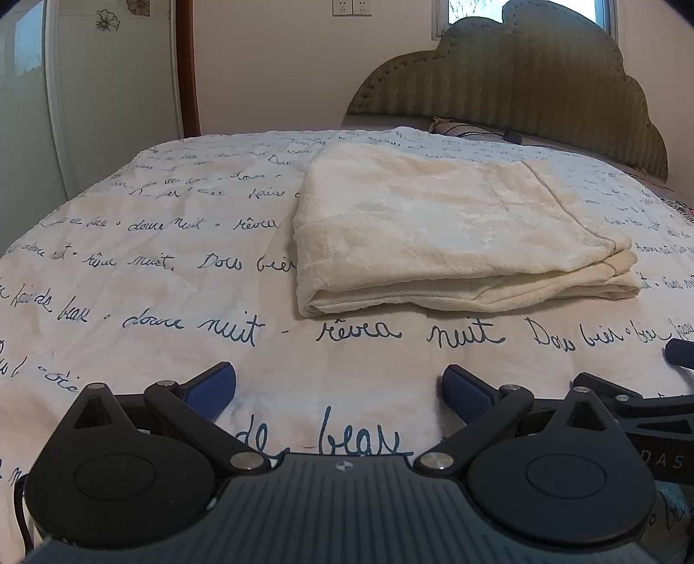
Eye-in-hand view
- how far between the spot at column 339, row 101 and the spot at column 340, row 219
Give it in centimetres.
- Somewhere around 134.9 centimetres.
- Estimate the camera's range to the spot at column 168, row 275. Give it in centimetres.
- Its depth is about 20.2 centimetres.
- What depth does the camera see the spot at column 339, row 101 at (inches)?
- It's 49.5 inches away.
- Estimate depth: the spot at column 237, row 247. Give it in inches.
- Around 9.2 inches.
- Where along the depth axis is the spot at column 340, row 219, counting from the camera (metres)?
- About 0.174 metres.
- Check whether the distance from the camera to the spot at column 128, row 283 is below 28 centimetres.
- Yes.
